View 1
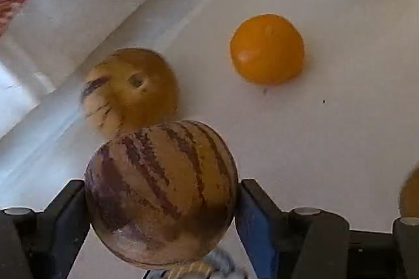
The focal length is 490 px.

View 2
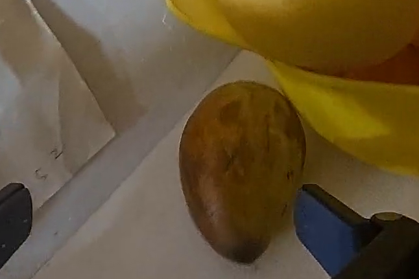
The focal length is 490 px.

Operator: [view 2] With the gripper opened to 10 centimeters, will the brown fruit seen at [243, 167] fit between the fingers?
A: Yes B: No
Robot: A
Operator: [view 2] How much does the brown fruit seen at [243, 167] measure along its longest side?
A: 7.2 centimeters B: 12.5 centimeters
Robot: A
